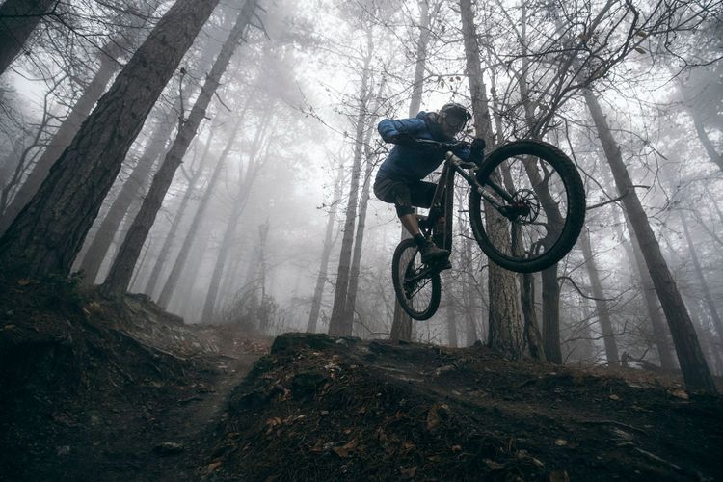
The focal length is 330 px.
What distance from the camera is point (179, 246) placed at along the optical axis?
39.8 m

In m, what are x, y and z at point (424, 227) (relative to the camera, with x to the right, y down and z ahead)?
(0.78, -0.17, 4.08)

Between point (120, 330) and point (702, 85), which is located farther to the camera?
point (702, 85)

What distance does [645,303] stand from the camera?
53.0ft

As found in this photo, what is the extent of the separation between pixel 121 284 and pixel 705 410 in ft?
25.8

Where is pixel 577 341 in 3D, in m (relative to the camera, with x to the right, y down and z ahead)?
(10.22, 4.76, 15.49)

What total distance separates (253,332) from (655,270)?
11.3 m

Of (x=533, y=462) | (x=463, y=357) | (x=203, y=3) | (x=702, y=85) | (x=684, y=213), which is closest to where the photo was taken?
(x=533, y=462)

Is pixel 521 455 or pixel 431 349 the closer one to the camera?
pixel 521 455

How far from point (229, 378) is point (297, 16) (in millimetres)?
14213

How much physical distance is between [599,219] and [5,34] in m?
24.0

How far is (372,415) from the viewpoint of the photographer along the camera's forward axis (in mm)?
2779

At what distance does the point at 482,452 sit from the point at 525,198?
6.31 ft

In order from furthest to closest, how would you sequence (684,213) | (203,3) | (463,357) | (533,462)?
(684,213), (203,3), (463,357), (533,462)

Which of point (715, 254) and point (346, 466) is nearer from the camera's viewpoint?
point (346, 466)

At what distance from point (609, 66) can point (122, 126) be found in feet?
19.9

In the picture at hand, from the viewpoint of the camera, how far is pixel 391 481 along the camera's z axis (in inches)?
84.7

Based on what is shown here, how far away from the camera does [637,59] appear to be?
40.8 feet

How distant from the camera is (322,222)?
35625 millimetres

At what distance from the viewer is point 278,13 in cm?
1565

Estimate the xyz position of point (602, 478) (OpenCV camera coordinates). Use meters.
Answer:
(1.41, 1.39, 1.92)

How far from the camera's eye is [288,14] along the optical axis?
1552 centimetres

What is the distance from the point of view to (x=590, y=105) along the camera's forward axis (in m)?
9.88
